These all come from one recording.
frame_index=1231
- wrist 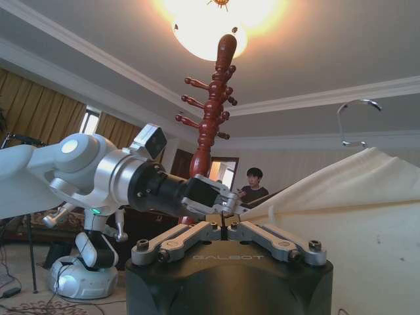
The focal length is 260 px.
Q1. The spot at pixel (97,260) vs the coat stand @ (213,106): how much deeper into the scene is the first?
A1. 1.13 meters

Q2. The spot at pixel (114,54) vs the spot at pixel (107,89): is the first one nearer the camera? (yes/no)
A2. yes

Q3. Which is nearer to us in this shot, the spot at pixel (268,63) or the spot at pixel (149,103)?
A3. the spot at pixel (268,63)

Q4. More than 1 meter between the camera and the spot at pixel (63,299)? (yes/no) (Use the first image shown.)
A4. yes

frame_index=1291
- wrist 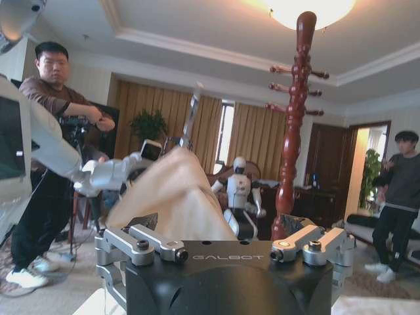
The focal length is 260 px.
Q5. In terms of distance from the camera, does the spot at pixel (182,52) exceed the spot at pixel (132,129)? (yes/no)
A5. no

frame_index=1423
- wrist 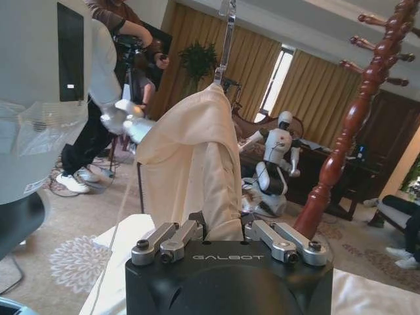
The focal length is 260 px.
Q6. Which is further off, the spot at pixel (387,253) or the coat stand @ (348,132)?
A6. the spot at pixel (387,253)

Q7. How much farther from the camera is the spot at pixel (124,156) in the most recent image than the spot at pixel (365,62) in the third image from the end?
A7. 0.68 meters

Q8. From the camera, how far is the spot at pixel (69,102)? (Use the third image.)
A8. 0.42 meters

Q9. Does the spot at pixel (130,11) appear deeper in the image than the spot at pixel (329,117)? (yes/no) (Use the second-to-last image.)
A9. no

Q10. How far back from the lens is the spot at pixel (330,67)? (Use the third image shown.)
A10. 4.96 meters

